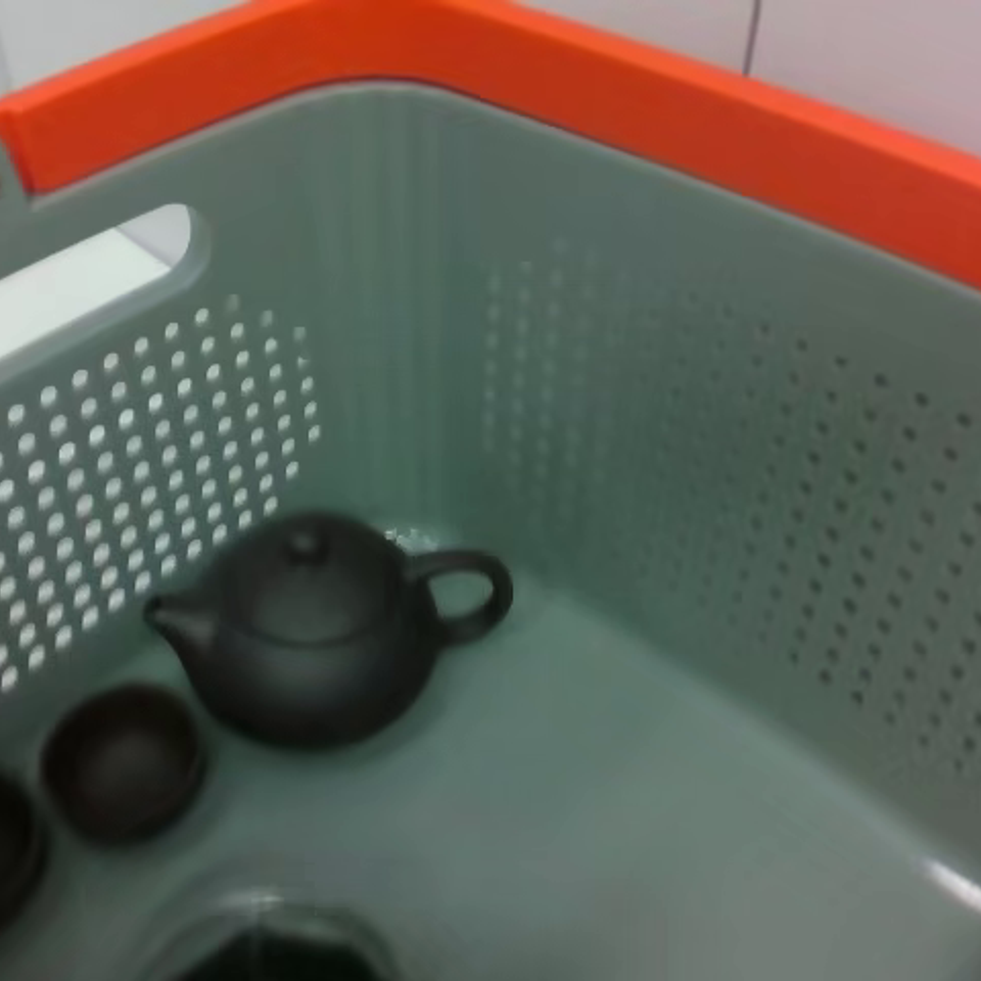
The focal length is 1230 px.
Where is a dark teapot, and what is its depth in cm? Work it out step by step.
Pixel: (311, 632)
Edge pixels: (207, 705), (426, 554)
Size in pixels = sqrt((426 - 207)**2 + (705 - 554)**2) = 266 px
Real size ~ 8.9 cm
Depth = focal length * real size / size in pixels = 1230 * 8.9 / 266 = 41.2 cm
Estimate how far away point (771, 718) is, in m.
0.398
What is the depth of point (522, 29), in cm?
33.0
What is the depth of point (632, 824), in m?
0.382
